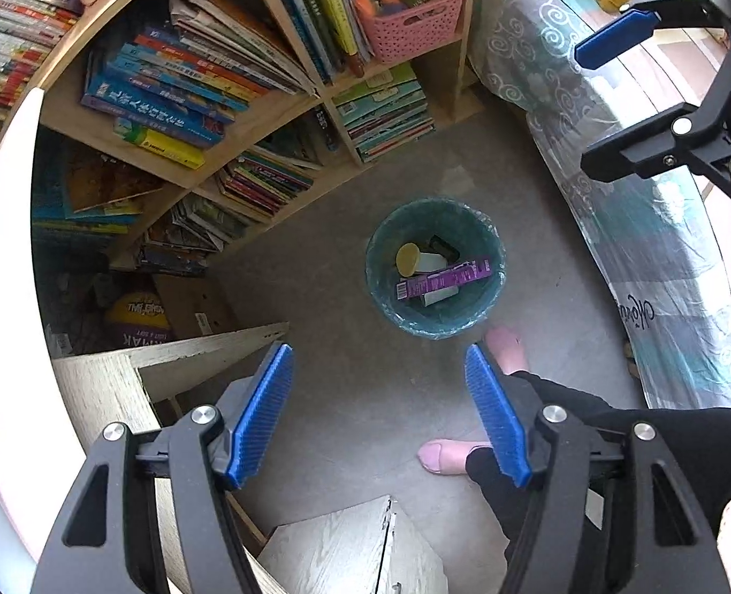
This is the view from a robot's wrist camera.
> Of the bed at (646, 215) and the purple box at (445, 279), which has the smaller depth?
The nearer to the camera, of the bed at (646, 215) and the purple box at (445, 279), is the bed.
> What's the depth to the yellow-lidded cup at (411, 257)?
The distance from the camera to the yellow-lidded cup at (411, 257) is 71.6 centimeters.
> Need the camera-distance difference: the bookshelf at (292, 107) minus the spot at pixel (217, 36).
Relative to the spot at pixel (217, 36), the bookshelf at (292, 107) is further back by 21.4 centimeters.
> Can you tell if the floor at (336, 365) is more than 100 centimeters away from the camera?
no
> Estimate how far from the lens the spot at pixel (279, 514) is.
The z-distance from the camera to the spot at pixel (279, 514) is 87.7 centimeters.
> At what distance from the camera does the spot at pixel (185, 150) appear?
The depth of the spot at pixel (185, 150) is 46.1 centimeters.
